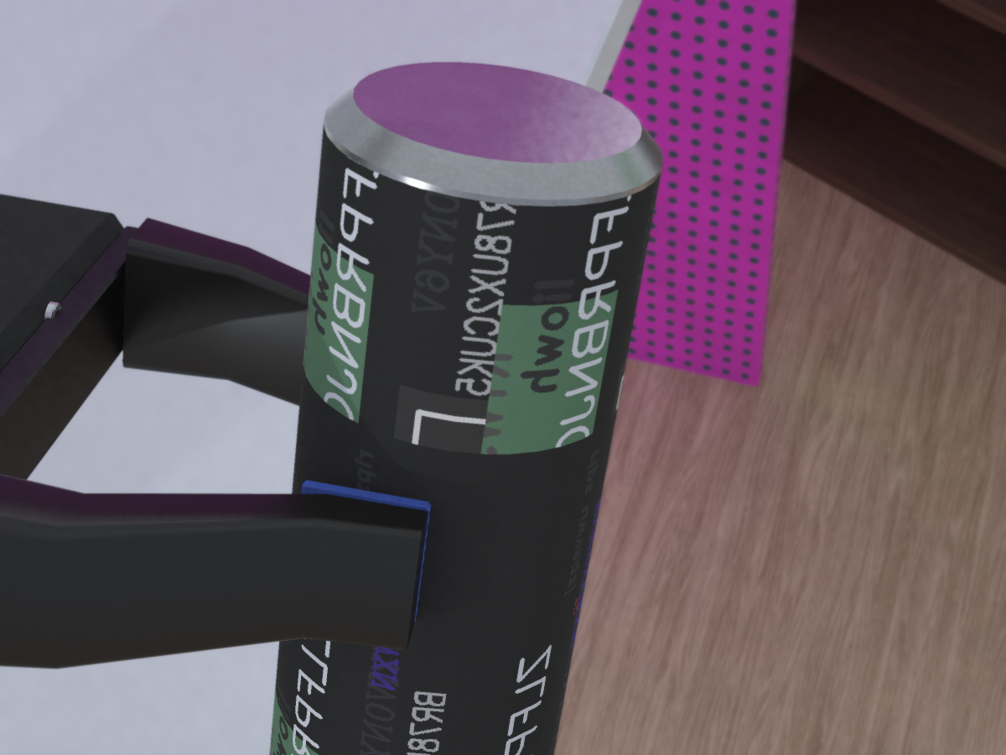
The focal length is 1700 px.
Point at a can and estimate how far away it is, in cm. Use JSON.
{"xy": [467, 389], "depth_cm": 25.5}
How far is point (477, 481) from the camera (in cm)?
26.3
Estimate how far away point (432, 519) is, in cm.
26.6
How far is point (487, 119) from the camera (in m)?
0.258
